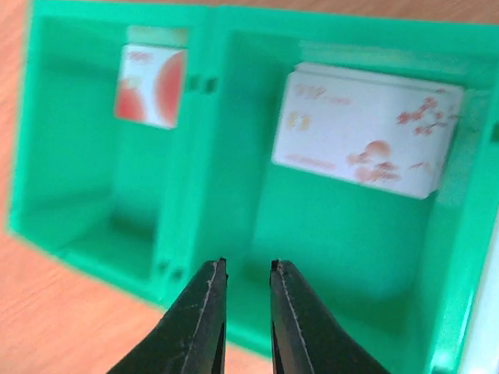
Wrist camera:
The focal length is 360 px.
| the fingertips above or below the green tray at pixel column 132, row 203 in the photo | Below |
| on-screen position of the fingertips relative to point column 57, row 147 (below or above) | Below |
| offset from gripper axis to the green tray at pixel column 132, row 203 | 3.5 inches left and 3.3 inches down |
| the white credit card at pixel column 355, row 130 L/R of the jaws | Right |
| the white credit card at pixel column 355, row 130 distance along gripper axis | 4.3 inches |
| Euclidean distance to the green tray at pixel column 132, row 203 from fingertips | 7.8 inches |
